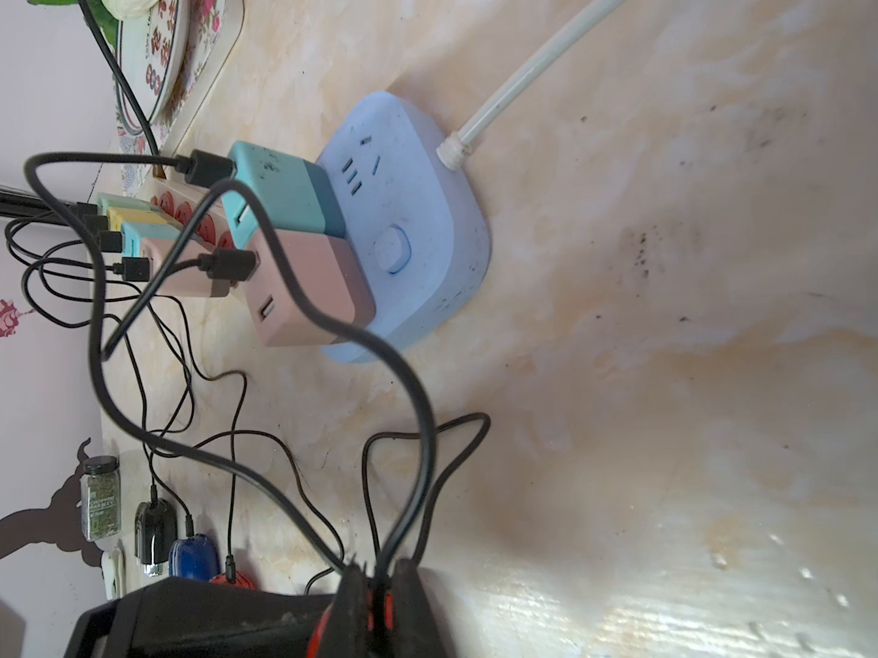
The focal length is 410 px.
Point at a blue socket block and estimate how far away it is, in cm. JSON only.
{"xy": [418, 235], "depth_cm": 16.6}
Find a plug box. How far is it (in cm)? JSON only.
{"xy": [320, 255], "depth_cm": 17.4}
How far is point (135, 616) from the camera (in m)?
0.134
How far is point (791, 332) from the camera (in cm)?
11.3
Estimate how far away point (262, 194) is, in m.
0.167
